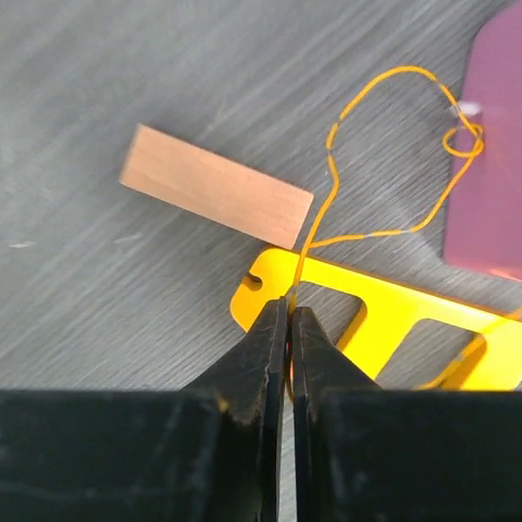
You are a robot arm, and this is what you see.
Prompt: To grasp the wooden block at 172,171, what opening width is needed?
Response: Around 25 millimeters.

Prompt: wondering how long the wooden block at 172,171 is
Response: Around 74 millimeters.

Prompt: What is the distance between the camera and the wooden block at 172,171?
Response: Around 187 millimeters.

